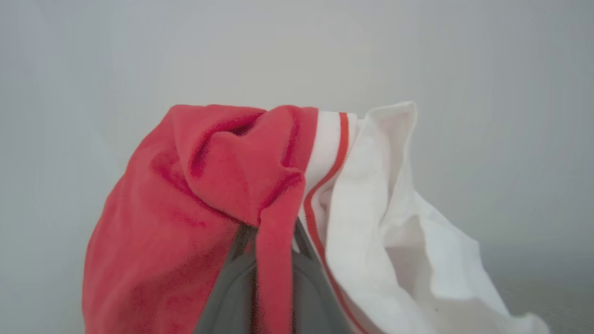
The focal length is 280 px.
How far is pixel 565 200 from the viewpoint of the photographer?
387 millimetres

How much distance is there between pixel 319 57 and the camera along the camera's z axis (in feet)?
1.155

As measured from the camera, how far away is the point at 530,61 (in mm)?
304

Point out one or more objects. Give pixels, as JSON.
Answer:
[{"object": "garment", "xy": [186, 202]}]

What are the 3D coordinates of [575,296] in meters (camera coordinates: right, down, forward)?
(0.352, 0.163, 0.348)

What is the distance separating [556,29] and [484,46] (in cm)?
6.4

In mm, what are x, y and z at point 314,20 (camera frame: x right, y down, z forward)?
(20, -173, 328)

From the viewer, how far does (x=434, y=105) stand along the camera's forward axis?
0.356 metres

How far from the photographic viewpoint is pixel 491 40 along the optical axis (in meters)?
0.300

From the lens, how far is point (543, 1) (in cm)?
27.1

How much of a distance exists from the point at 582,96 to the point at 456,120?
12.7cm

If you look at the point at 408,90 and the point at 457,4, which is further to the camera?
the point at 408,90

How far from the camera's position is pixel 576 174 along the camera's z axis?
1.207 ft

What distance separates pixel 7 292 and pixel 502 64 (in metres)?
0.753

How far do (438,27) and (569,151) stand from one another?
0.772 feet

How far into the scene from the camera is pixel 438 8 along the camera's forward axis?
0.964 ft
